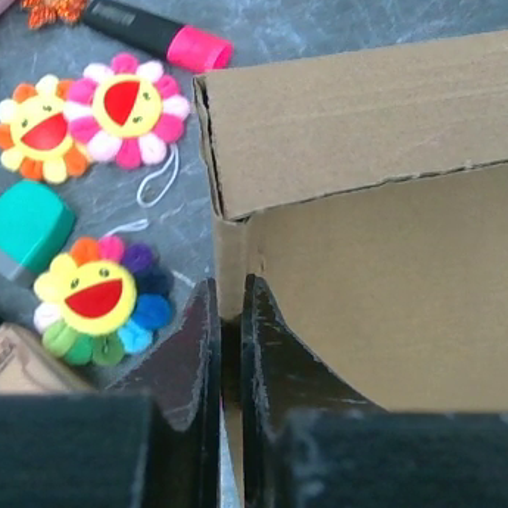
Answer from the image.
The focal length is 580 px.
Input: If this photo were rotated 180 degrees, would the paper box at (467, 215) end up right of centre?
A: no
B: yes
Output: A: no
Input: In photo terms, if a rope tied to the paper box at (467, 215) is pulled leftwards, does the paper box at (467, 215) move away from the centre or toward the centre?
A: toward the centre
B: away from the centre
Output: A: toward the centre
